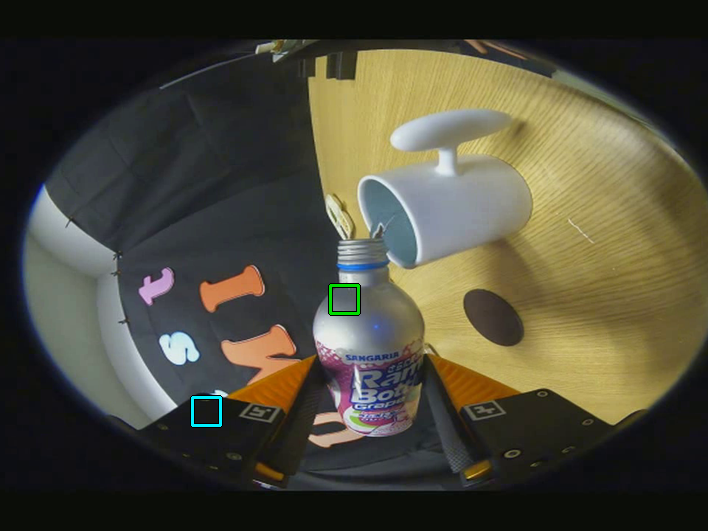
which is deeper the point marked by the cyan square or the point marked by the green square It would be the point marked by the green square.
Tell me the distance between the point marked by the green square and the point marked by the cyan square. It's about 86 mm.
